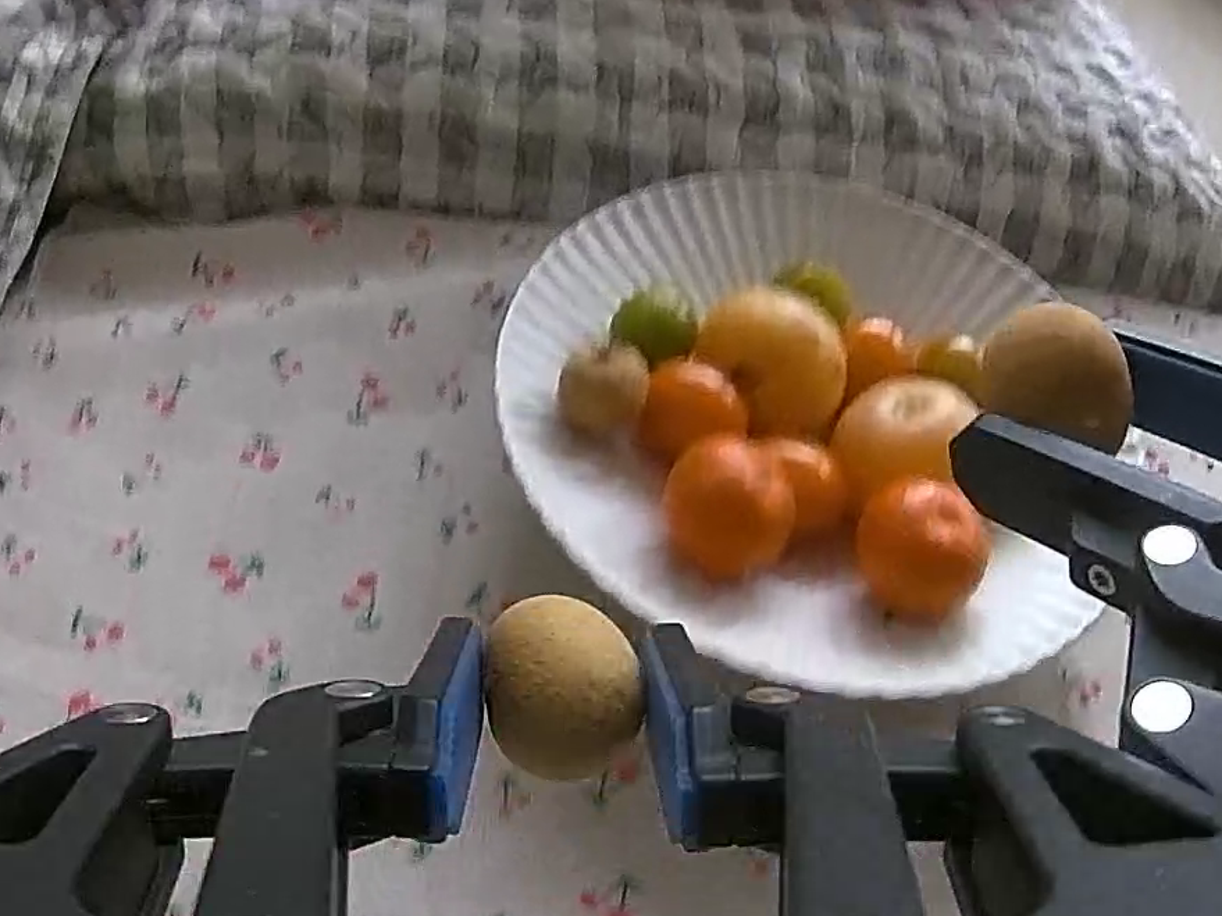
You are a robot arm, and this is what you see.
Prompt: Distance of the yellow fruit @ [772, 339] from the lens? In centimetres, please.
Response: Around 31.5 centimetres.

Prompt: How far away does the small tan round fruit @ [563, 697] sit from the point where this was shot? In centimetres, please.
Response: Around 13.9 centimetres.

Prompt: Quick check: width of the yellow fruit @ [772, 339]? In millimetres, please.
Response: Around 51 millimetres.

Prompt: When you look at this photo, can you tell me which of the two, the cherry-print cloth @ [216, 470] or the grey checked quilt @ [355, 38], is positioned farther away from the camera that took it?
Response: The grey checked quilt.

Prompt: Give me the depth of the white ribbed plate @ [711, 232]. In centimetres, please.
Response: Around 37.0 centimetres.

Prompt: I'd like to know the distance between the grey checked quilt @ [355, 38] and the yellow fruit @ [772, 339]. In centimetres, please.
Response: Around 20.6 centimetres.

